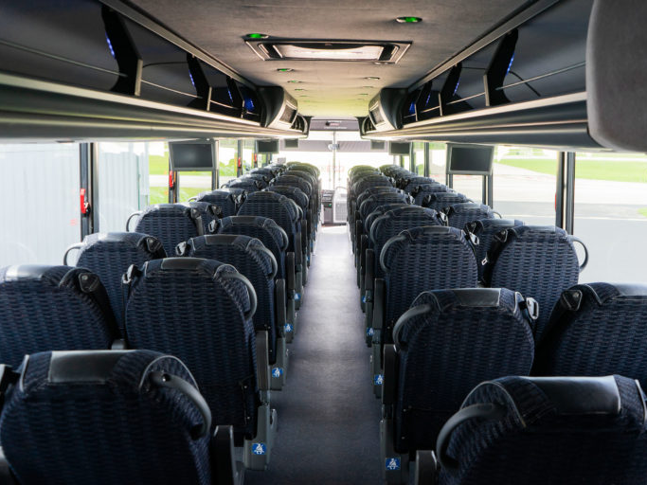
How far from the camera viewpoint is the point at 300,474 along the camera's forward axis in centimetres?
388

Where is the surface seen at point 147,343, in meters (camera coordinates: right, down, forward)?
(-0.84, 0.48, 2.96)

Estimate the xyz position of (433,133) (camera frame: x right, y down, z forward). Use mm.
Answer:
(1133, -1128, 6375)

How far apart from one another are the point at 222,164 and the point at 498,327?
13705 mm

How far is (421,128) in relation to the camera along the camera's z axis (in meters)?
7.26

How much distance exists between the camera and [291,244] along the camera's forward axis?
22.3ft

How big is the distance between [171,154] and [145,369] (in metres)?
10.0

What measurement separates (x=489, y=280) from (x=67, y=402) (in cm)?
388

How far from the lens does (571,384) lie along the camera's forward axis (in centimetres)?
146

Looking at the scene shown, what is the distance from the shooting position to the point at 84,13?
12.7ft

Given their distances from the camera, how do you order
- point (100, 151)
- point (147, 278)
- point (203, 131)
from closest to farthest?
point (147, 278) → point (203, 131) → point (100, 151)

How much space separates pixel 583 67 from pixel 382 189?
5.29 meters

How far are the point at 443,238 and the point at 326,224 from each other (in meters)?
13.8

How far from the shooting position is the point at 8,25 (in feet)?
11.8

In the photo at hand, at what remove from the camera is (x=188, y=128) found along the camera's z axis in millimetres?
4480

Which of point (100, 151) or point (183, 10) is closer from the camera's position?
point (183, 10)

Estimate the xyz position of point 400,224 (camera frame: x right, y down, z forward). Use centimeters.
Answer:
(67, -16, 541)

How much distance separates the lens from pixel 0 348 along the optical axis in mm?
3064

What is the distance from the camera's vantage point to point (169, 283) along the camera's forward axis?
2811 millimetres

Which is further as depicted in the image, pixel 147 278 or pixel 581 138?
pixel 147 278

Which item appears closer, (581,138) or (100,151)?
(581,138)

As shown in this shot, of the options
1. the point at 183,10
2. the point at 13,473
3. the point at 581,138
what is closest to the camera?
the point at 13,473

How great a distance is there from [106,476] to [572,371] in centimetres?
202
